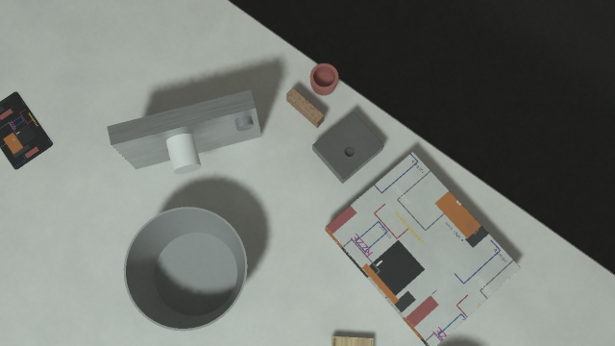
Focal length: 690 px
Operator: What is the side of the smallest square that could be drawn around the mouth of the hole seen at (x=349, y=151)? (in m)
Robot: 0.012
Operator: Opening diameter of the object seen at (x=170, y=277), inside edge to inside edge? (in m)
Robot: 0.125
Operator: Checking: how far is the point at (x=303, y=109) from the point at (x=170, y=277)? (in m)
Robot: 0.249
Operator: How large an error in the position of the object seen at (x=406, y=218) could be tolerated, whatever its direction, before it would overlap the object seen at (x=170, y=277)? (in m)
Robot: 0.099
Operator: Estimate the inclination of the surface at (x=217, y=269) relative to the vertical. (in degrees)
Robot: 90
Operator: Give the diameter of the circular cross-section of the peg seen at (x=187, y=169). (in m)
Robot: 0.031
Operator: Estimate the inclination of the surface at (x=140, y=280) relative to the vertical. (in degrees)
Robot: 12
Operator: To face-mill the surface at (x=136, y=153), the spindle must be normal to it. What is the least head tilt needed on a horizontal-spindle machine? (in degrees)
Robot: 0
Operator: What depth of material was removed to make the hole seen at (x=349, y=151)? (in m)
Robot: 0.007
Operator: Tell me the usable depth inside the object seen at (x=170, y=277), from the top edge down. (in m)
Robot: 0.070
